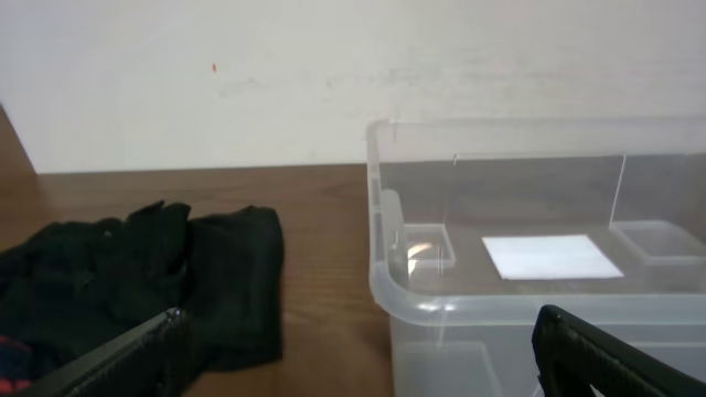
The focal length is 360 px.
need to line the fingers up with the black garment located at (96, 275), which way, left or right? -> Left
Is the gripper to the left of the container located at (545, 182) in the image? -> Yep
